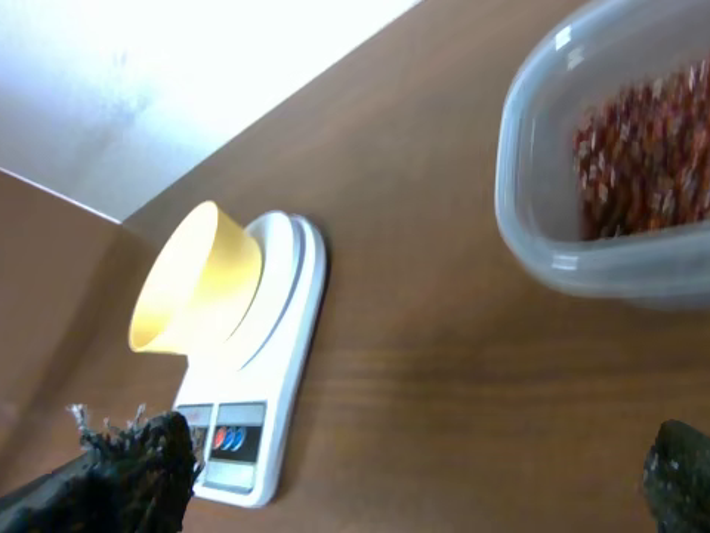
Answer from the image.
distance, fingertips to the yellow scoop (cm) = 26.3
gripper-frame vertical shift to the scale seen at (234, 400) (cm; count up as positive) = -15.6
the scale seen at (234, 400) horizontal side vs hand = left
